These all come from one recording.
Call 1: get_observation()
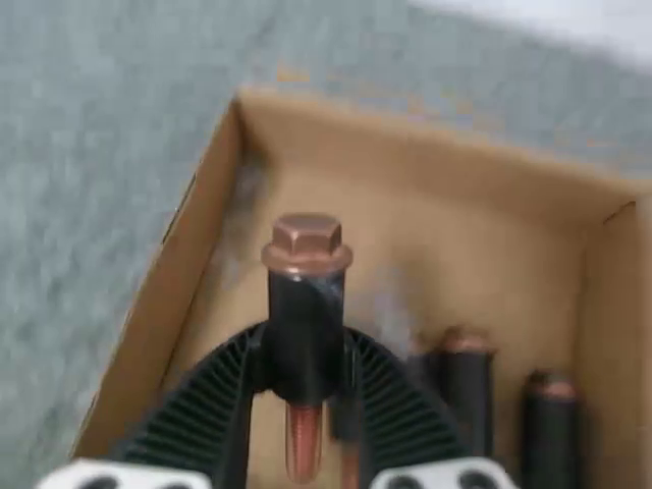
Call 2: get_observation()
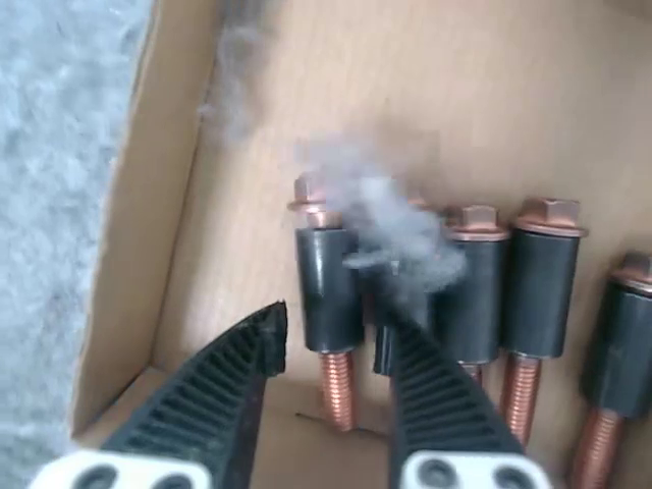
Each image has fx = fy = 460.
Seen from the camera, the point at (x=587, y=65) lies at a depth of 14.5 cm.
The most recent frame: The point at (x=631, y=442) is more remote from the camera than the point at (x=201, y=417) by 5.2 cm.
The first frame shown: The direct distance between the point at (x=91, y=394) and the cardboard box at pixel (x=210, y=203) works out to 8.9 cm.
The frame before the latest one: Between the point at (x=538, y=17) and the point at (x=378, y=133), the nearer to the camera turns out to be the point at (x=378, y=133).
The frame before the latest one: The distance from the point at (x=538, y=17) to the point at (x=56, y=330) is 29.2 cm.
